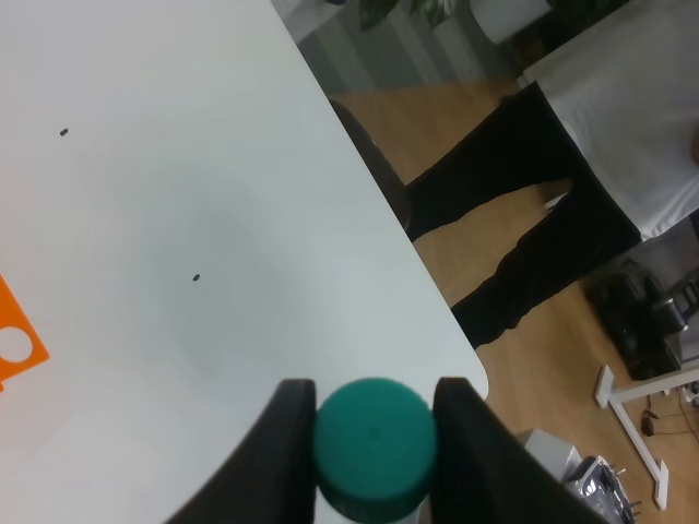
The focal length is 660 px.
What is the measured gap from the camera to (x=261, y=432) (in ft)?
0.309

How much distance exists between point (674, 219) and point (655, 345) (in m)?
2.387

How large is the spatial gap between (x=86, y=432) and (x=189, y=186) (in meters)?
0.204

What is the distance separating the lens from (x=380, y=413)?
0.354 feet

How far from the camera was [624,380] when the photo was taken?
3.277 metres

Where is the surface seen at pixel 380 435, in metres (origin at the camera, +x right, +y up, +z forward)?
(0.004, -0.027, 0.105)

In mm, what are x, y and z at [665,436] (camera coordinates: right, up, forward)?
(1531, -840, 3303)

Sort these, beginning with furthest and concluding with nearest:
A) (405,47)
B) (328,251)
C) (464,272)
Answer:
1. (405,47)
2. (464,272)
3. (328,251)

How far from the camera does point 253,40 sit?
64.7 centimetres

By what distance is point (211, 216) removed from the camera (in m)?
0.494

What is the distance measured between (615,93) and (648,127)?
80mm

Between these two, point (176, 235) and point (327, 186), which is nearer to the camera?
point (176, 235)

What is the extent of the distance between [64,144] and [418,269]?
0.386 meters

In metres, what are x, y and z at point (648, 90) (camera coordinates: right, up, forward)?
(0.489, 0.294, 1.118)

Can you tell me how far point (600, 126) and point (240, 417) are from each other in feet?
3.177

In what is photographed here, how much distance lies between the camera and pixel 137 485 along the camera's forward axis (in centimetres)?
35.8

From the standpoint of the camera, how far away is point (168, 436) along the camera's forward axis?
0.386 metres

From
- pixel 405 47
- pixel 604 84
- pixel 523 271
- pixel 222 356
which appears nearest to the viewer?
pixel 222 356

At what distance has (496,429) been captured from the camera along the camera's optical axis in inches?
3.72

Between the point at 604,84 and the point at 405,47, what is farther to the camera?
the point at 405,47

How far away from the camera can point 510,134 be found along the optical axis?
4.130ft

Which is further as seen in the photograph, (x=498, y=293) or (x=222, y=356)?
(x=498, y=293)

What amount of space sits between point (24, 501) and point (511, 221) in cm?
289.1
